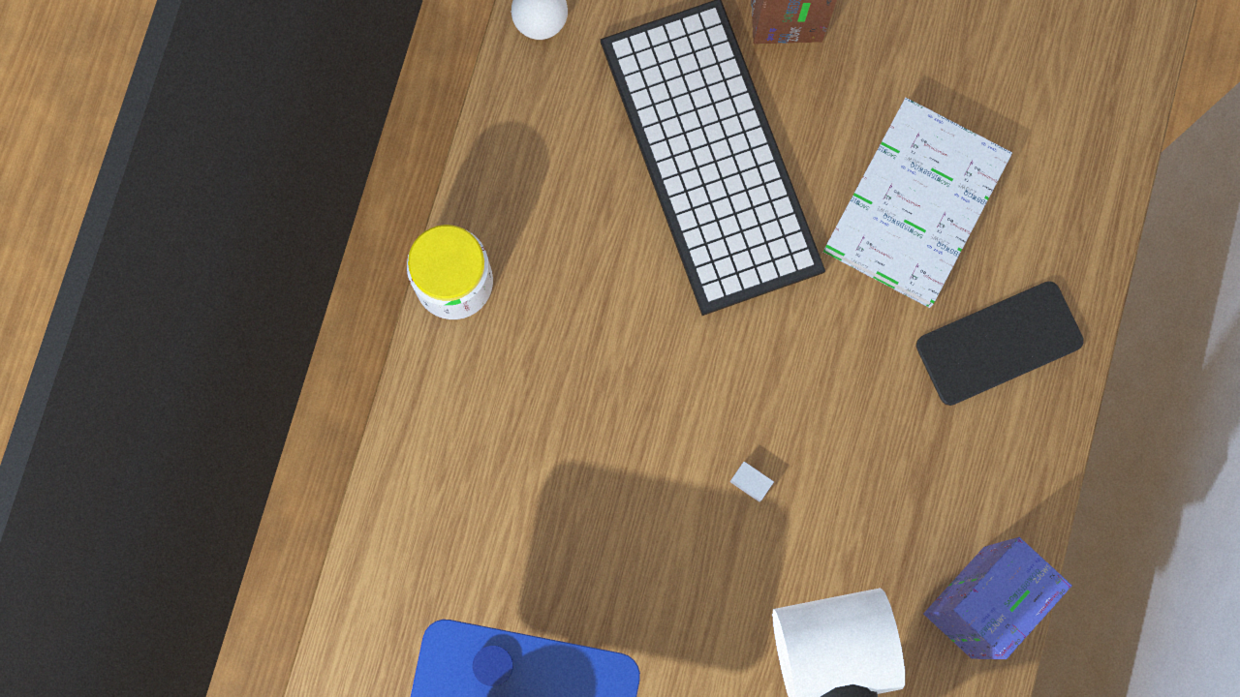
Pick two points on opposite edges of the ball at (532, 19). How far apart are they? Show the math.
True size ≈ 5.3 cm
Edges: (512, 19), (566, 19)
Apparent size = 566 − 512 = 54 px
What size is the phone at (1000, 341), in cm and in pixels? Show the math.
True size ≈ 15.6 cm
Edges: (928, 374), (1070, 311)
Apparent size = √((1070 − 928)² + (374 − 311)²) = 155 px
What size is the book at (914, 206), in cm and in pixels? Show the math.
True size ≈ 17.9 cm
Edges: (876, 280), (958, 125)
Apparent size = √((958 − 876)² + (280 − 125)²) = 175 px
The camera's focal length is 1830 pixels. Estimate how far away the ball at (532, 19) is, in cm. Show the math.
Distance from the camera = focal length × true size ÷ apparent size = 1830 × 5.3 ÷ 54 = 179.6 cm
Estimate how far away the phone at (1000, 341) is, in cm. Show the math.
Distance from the camera = focal length × true size ÷ apparent size = 1830 × 15.6 ÷ 155 = 184.2 cm
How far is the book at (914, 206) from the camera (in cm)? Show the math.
Distance from the camera = focal length × true size ÷ apparent size = 1830 × 17.9 ÷ 175 = 187.2 cm
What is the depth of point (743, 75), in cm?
184.9
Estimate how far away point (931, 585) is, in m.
1.780
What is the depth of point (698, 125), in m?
1.837
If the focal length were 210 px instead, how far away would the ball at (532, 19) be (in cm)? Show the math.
Distance from the camera = focal length × true size ÷ apparent size = 210 × 5.3 ÷ 54 = 20.6 cm
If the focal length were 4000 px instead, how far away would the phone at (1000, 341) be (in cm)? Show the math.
Distance from the camera = focal length × true size ÷ apparent size = 4000 × 15.6 ÷ 155 = 402.6 cm
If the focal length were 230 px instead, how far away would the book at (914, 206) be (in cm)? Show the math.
Distance from the camera = focal length × true size ÷ apparent size = 230 × 17.9 ÷ 175 = 23.5 cm
